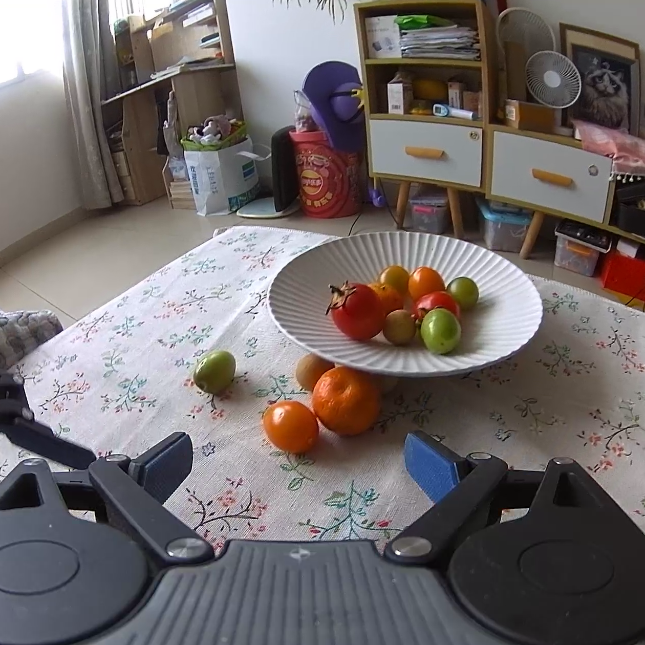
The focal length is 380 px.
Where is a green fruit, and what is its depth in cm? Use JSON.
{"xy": [214, 370], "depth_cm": 26.0}
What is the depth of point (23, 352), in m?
0.345
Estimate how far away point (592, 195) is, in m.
0.739
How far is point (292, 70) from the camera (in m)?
1.267
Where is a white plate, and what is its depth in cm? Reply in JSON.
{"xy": [504, 320], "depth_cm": 24.4}
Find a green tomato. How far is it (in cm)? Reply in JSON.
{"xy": [461, 289], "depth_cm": 26.8}
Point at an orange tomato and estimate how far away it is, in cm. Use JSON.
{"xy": [291, 426], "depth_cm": 20.9}
